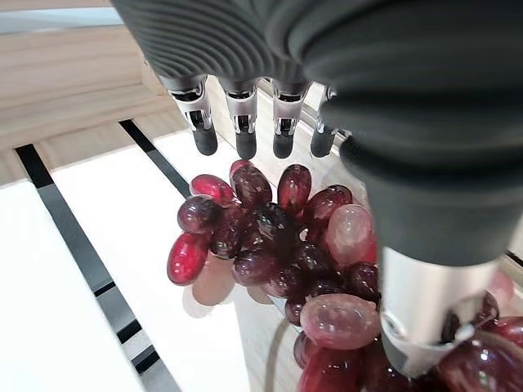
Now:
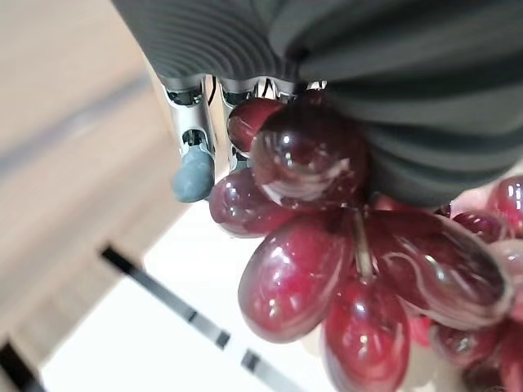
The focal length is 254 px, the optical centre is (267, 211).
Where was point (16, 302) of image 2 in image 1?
out of view
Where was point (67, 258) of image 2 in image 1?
out of view
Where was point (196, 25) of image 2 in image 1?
on the gripper
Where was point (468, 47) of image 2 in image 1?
on the gripper
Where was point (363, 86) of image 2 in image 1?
on the gripper
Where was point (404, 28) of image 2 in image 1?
on the gripper
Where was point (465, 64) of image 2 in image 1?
on the gripper
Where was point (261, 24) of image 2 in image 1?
on the gripper
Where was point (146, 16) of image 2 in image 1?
on the gripper
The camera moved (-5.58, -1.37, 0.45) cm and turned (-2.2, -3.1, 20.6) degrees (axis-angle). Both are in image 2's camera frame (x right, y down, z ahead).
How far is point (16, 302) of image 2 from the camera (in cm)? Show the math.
Same point in image 1: out of view, so can't triangulate
Depth by eye ~ 15.4 cm
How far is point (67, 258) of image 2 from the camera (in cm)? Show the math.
Same point in image 1: out of view, so can't triangulate
Depth by eye ~ 17.1 cm
